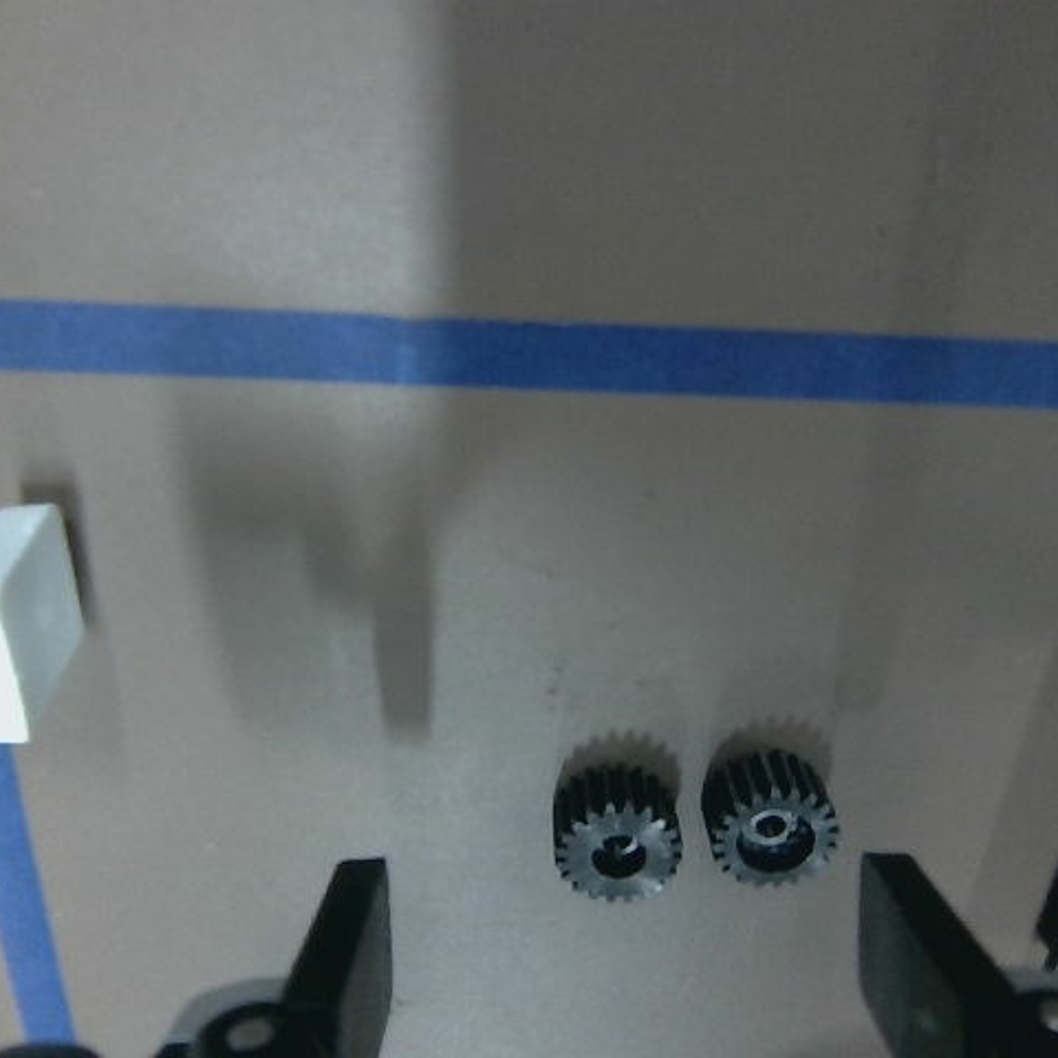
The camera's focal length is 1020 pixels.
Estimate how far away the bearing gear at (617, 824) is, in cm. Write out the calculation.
True span: about 2.3 cm
Endpoints: (617, 765), (617, 898)
Span in pixels = 898 - 765 = 133 px
Distance from the camera = focal length * true span / span in pixels = 1020 * 2.3 / 133 = 17.6 cm
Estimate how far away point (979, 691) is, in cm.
17.2
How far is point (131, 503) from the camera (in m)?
0.154
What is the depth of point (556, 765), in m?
0.176
